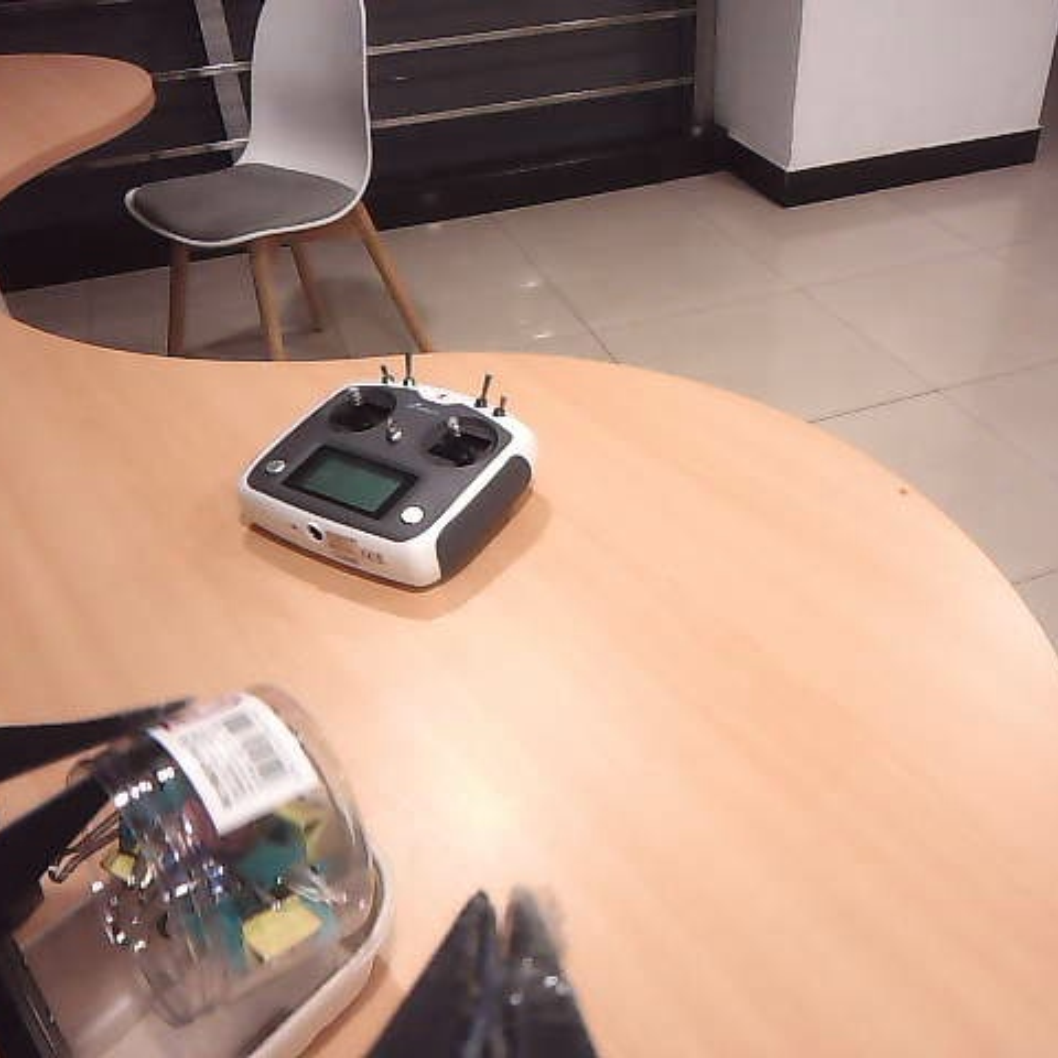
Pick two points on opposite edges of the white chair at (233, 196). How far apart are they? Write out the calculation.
Actual size: about 49.7 cm
Edge pixels: (130, 216), (371, 170)
Size in the image = sqrt((371 - 130)^2 + (216 - 170)^2) = 245 px
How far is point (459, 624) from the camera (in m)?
0.616
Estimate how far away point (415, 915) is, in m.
0.461
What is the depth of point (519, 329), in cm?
267.5
